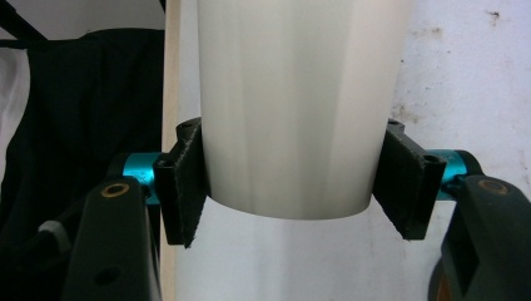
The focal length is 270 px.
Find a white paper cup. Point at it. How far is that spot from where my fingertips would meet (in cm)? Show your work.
Where the fingertips would meet: pixel (286, 170), depth ≈ 11.2 cm
White paper cup: pixel (299, 57), depth ≈ 6.8 cm
Forward = object depth - fingertip depth = 6.8 - 11.2 = -4.4 cm
Right of the fingertips ≈ 0.0 cm
Down from the fingertips ≈ -3.2 cm
Straight-line distance = sqrt(forward^2 + right^2 + down^2) = sqrt((-4.4)^2 + 0.0^2 + (-3.2)^2) = 5.4 cm
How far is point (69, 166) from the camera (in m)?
0.340
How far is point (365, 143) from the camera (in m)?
0.081
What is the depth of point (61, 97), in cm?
34.8
